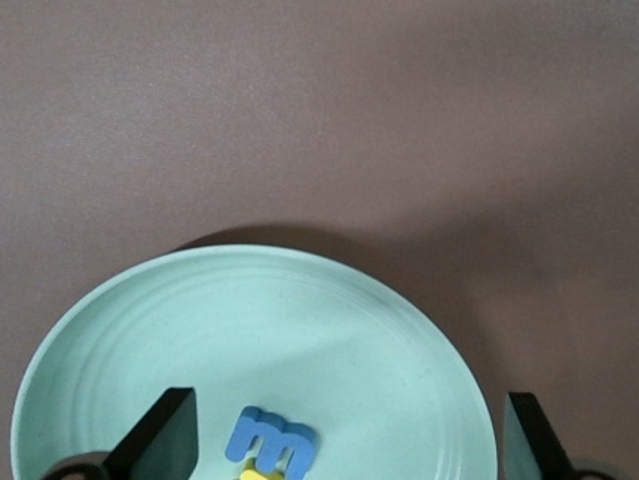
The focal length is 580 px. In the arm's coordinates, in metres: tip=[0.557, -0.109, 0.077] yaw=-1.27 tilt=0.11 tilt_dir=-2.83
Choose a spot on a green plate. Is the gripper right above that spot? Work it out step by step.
Green plate: at (399, 367)
Where the gripper would land: (363, 320)
Gap right in the picture ~ 0.015 m
Gap up in the picture ~ -0.022 m
Picture right, in the arm's axes = (cos(yaw), sin(yaw)) = (cos(-1.27), sin(-1.27)) = (0.296, -0.955)
Picture up, in the arm's axes = (-sin(yaw), cos(yaw)) = (0.955, 0.296)
Move = gap right * picture right + gap up * picture up = 0.015 * (0.296, -0.955) + (-0.022) * (0.955, 0.296) = (-0.017, -0.021) m
Goal = tip + move = (0.557, -0.109) + (-0.017, -0.021) = (0.540, -0.130) m
Length of the move = sqrt((-0.017)**2 + (-0.021)**2) = 0.027 m
Lined up (within 0.02 m)? 0.027 >= 0.02, so no
